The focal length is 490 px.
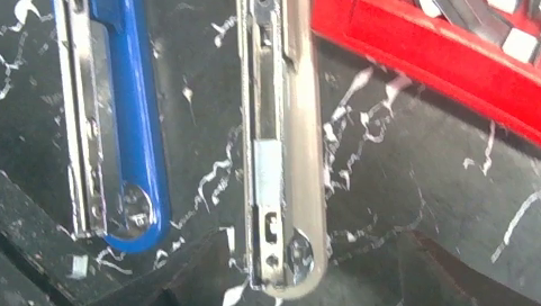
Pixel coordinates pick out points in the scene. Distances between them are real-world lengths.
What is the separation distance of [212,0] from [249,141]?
73 millimetres

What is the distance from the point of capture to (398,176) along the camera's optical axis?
0.700ft

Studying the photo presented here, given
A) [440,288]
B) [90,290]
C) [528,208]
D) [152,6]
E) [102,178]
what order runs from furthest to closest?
[90,290] > [152,6] > [102,178] > [528,208] > [440,288]

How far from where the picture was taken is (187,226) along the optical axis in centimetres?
24.2

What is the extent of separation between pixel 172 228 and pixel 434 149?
5.14 inches

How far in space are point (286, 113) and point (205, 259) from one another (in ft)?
0.315

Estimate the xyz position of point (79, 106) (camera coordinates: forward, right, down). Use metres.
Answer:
(0.220, -0.082, -0.020)

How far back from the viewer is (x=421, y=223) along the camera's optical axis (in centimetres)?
21.2

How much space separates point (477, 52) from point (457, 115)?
0.159ft

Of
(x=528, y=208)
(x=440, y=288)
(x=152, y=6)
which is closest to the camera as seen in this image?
(x=440, y=288)

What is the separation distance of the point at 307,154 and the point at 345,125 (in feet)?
0.072

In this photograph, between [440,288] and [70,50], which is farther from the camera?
[70,50]

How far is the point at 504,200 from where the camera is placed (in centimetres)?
20.1

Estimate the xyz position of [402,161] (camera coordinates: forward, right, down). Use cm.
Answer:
(21.3, 5.9, 0.4)

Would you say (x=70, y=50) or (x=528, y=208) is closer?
(x=528, y=208)

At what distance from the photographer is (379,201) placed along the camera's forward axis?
21.6 cm

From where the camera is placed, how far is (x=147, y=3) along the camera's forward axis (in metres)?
0.242

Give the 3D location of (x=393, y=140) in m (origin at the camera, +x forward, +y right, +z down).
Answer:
(0.213, 0.055, -0.006)

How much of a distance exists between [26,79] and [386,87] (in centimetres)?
18.2

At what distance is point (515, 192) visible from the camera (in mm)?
200

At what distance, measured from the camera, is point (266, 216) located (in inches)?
7.95

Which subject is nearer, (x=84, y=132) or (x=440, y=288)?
(x=440, y=288)

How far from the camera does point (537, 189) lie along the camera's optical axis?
0.198 m
